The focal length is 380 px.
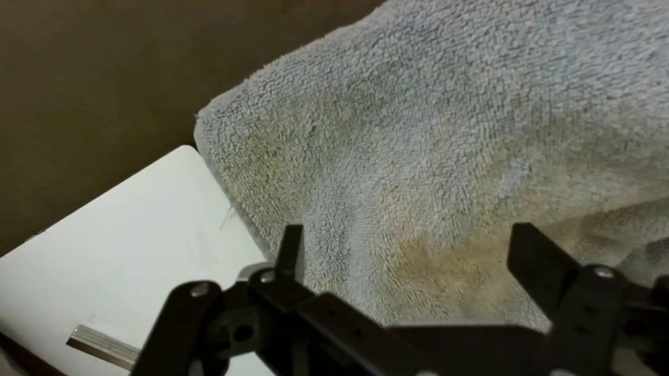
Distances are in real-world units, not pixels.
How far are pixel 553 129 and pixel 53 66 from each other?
252mm

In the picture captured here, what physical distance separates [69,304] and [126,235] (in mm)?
73

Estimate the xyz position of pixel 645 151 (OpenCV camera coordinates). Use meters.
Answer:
(0.125, -0.016, 0.156)

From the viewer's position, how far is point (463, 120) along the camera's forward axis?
0.535 feet

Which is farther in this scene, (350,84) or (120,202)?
(120,202)

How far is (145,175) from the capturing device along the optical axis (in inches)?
9.12

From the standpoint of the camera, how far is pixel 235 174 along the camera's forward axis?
205 mm

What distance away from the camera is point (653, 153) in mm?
156

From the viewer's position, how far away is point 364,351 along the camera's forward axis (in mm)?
78

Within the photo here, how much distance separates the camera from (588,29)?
0.472 ft

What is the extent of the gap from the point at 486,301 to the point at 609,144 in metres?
0.11

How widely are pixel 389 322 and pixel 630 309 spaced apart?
12.5 cm

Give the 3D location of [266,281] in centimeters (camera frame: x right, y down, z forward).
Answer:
(-2.1, 2.7, 11.3)

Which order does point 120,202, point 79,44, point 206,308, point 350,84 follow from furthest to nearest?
point 120,202 → point 79,44 → point 350,84 → point 206,308

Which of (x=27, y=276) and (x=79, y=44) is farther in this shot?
(x=27, y=276)

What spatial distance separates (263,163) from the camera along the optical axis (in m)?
0.20

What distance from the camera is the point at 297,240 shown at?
14.1cm

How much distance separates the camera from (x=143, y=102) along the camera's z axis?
217 millimetres

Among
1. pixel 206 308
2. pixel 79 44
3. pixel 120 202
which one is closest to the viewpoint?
pixel 206 308

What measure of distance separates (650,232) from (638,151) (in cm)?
6.9

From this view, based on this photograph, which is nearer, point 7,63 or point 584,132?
point 584,132

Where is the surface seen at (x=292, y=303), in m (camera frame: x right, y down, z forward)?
(-0.011, 0.029, 0.098)

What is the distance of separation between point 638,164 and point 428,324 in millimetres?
128
